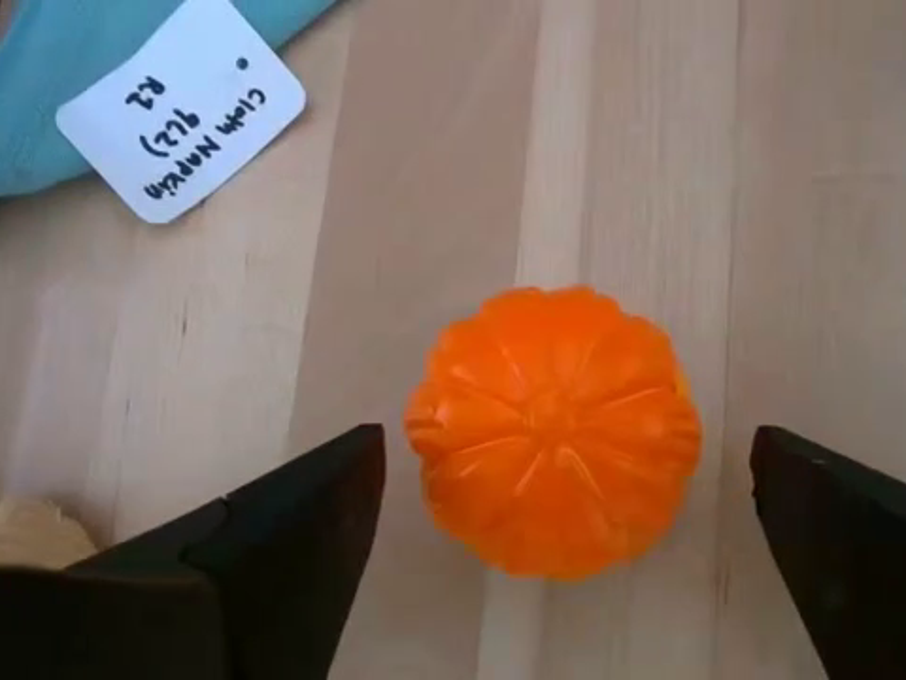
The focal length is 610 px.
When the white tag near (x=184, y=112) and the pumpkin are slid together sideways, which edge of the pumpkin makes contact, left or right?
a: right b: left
b
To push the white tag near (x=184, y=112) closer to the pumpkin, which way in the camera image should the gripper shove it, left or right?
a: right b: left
a
